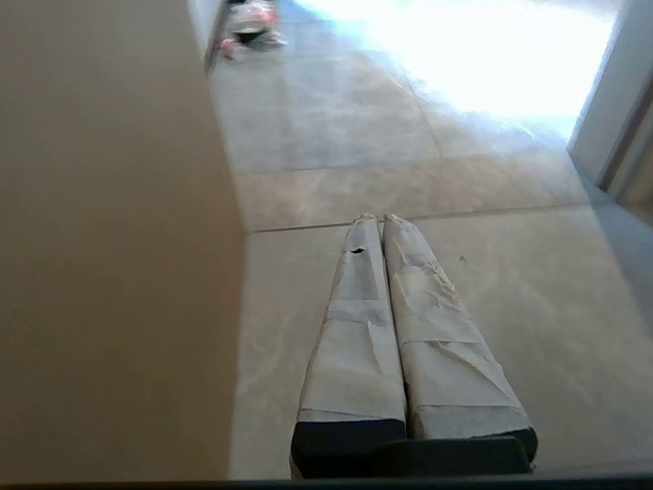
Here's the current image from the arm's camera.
Between point 638,206 and point 478,90, which is further from where the shot was taken? Tell me briefly.
Point 478,90 lies farther out.

What's the length of the vector from point 478,90 to point 543,205? Tell me briefly.
My estimate is 653 millimetres.

For this image, is the camera closer to point 543,205 or not, when compared with point 598,339?
No.

